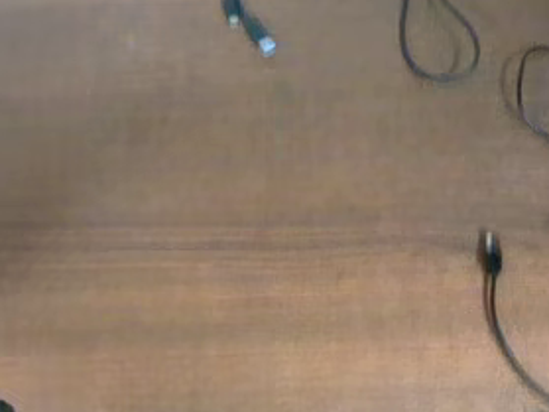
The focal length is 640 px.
Where along the depth axis is the spot at pixel (195,20), counting from the camera? [cm]
61.3
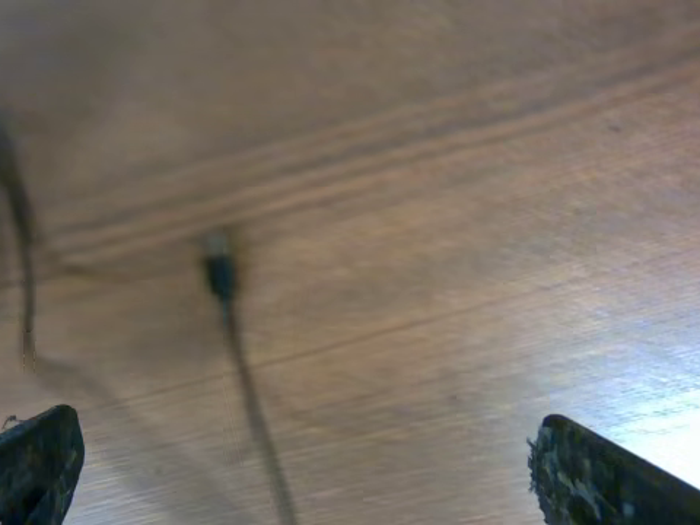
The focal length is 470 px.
Where along the depth axis is the spot at pixel (98,118), counting from the camera? [cm]
24.9
